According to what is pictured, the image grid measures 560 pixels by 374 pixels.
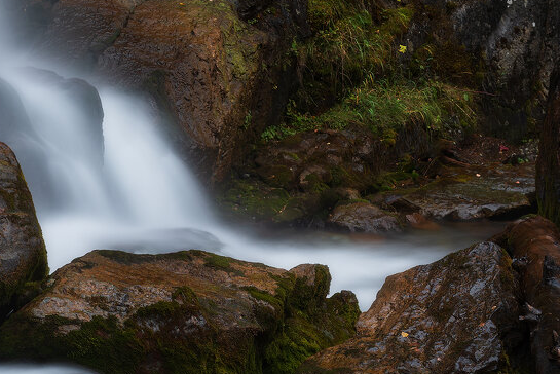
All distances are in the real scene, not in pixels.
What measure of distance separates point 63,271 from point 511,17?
29.6 ft

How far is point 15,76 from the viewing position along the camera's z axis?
329 inches

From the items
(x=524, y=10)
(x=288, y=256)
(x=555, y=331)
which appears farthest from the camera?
(x=524, y=10)

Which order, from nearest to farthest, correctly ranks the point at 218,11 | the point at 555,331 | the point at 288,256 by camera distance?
the point at 555,331, the point at 288,256, the point at 218,11

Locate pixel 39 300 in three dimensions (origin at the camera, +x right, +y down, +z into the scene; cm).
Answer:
(-136, 64, 463)

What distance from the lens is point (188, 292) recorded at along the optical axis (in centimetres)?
482

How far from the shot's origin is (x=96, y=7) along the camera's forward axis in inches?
355

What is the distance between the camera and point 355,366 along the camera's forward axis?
4.56 m

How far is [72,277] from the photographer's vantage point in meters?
4.84

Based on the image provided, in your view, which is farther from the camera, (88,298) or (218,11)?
(218,11)

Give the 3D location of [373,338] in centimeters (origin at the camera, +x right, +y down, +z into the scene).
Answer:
(54, 88, 486)

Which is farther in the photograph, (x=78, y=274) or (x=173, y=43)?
(x=173, y=43)

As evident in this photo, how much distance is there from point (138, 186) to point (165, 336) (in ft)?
11.7

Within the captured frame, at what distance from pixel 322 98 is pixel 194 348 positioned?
6012 millimetres

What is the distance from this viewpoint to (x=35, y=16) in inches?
375

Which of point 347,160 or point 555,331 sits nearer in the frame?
point 555,331

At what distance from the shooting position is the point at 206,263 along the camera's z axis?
17.9 feet

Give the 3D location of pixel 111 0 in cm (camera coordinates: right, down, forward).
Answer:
(-185, -204, 904)

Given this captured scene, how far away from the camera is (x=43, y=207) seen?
22.7 ft

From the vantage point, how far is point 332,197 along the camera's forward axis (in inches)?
347

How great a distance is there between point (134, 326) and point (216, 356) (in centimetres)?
49

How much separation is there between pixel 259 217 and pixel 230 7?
7.70 feet

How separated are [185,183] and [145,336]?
387 cm
